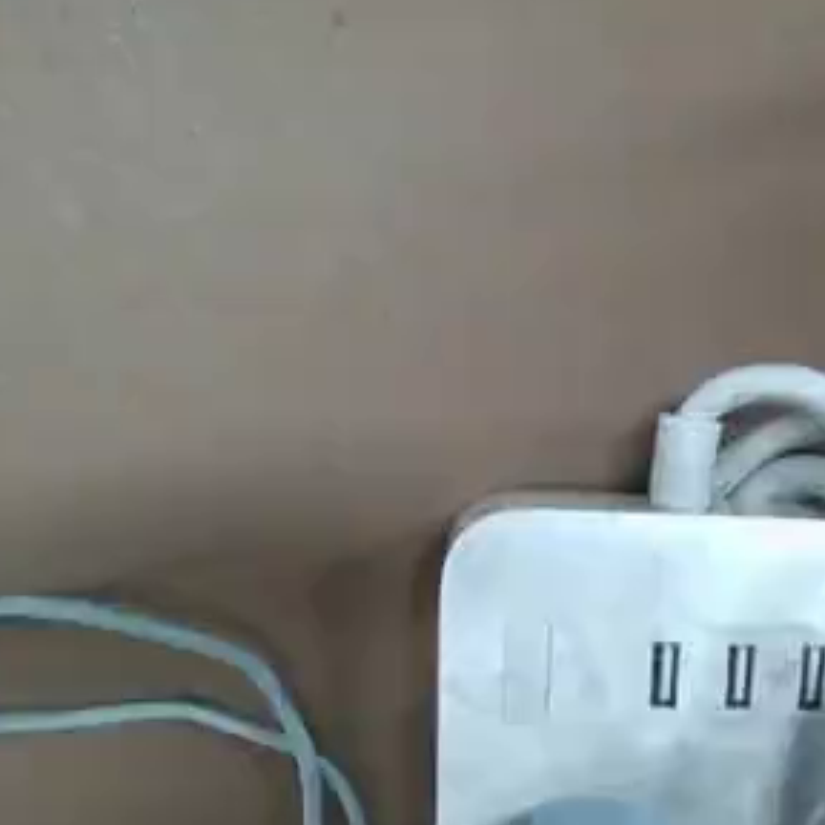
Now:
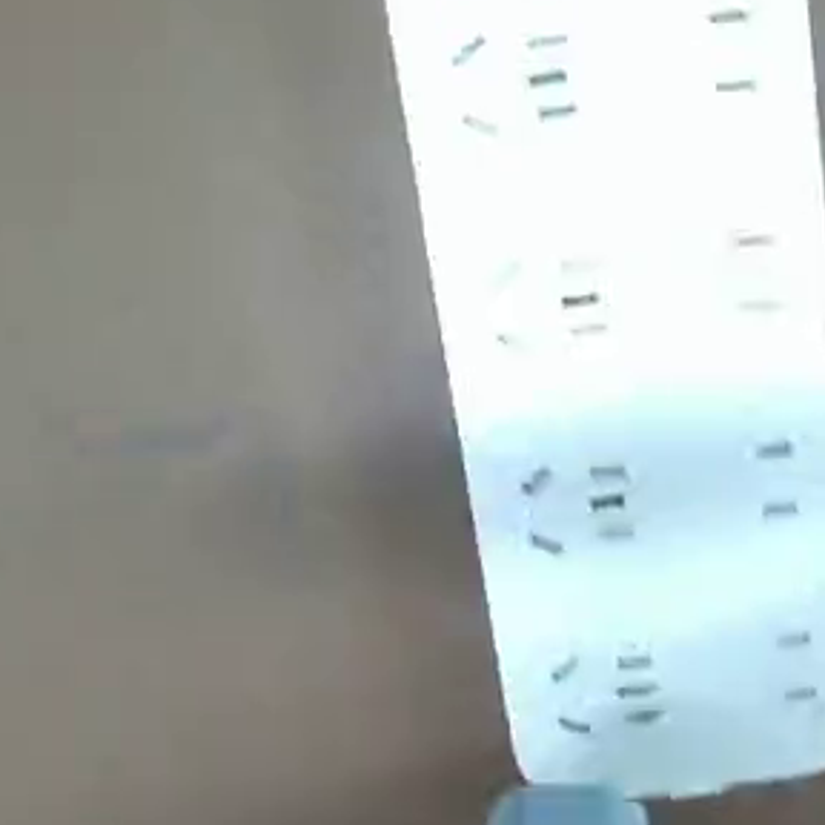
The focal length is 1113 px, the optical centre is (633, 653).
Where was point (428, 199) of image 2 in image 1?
out of view
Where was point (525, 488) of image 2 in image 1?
out of view
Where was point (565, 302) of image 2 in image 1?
out of view
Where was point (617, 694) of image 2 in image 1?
out of view
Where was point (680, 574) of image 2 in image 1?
out of view
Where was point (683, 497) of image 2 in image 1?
out of view
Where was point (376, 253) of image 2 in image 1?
out of view
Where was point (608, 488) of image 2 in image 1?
out of view
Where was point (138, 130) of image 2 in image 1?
out of view
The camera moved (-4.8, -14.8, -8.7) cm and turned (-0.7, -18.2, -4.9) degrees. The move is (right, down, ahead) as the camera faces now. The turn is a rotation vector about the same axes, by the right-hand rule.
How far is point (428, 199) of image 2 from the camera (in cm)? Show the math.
Same point in image 1: out of view, so can't triangulate
Depth ≈ 22.1 cm
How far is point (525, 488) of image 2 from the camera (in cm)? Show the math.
Same point in image 1: out of view, so can't triangulate
Depth ≈ 23.4 cm
